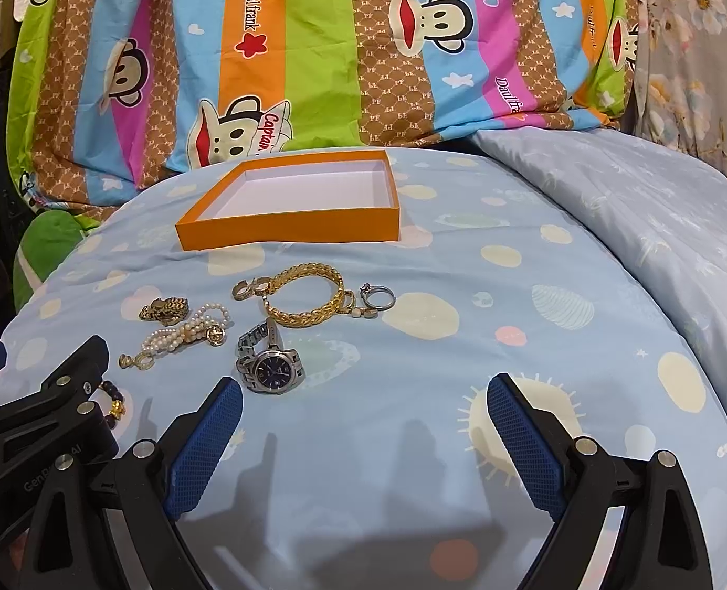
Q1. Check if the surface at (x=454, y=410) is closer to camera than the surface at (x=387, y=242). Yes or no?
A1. Yes.

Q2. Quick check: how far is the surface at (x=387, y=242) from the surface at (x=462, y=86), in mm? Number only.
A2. 482

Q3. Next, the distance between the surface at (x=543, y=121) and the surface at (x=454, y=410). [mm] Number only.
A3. 681

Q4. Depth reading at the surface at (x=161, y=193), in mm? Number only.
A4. 444

